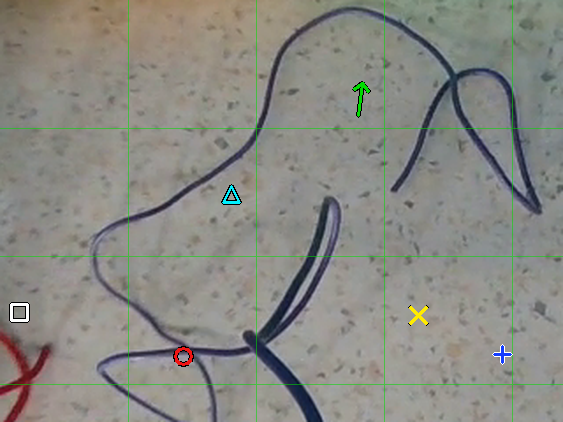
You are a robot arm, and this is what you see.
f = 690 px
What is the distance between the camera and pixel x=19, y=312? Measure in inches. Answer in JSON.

{"estimate_in": 9.5}

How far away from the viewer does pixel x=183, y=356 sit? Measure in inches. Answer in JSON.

{"estimate_in": 8.7}

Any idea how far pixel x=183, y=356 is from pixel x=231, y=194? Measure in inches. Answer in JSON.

{"estimate_in": 2.1}

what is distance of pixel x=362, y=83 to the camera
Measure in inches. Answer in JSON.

{"estimate_in": 8.6}

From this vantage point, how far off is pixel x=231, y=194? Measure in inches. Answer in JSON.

{"estimate_in": 8.9}

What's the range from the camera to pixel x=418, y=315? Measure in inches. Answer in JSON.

{"estimate_in": 7.8}

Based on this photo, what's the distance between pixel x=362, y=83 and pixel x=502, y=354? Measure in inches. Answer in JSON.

{"estimate_in": 3.6}

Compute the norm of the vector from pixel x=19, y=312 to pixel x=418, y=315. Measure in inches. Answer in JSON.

{"estimate_in": 5.4}

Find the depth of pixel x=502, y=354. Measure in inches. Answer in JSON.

{"estimate_in": 7.5}

